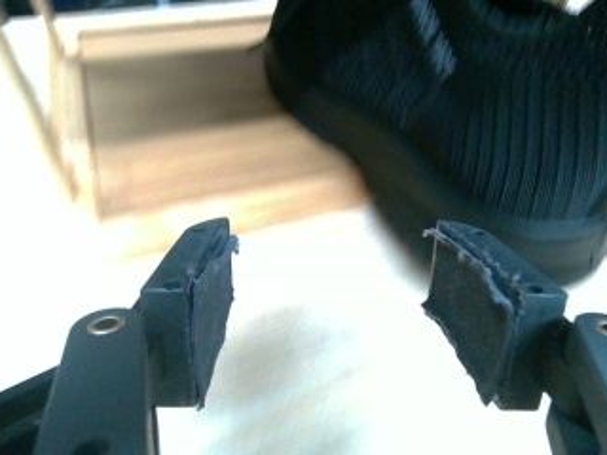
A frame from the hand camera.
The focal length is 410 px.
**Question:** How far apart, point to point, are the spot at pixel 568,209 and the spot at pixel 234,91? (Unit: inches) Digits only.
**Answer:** 8.1

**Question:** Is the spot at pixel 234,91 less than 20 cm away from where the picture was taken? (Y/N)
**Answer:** N

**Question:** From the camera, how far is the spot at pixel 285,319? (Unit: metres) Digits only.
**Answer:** 0.181

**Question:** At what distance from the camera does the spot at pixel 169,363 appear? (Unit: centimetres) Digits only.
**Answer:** 7.3

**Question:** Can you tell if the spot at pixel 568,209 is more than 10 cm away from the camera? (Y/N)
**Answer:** Y

